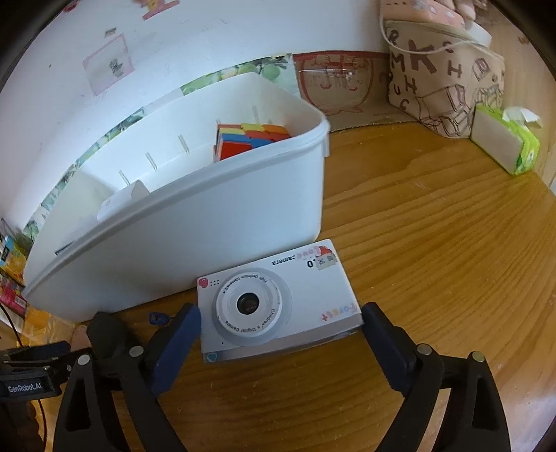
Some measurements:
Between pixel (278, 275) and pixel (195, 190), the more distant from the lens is pixel (278, 275).
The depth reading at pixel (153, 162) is 27 cm.
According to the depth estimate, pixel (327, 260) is 12 cm from the camera.
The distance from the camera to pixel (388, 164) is 19 cm.
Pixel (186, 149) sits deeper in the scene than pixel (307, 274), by 16 cm.
